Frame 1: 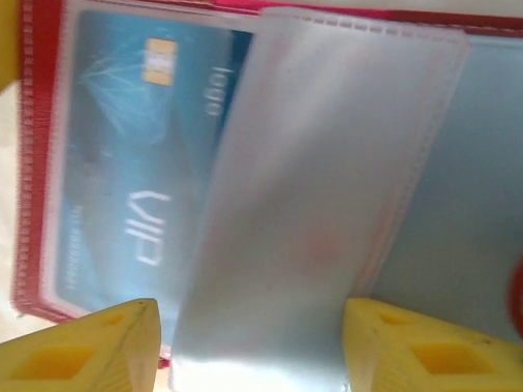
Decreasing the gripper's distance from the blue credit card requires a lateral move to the left.
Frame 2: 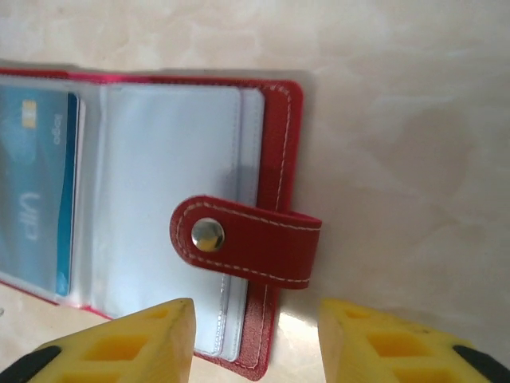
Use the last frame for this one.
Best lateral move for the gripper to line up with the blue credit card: left.
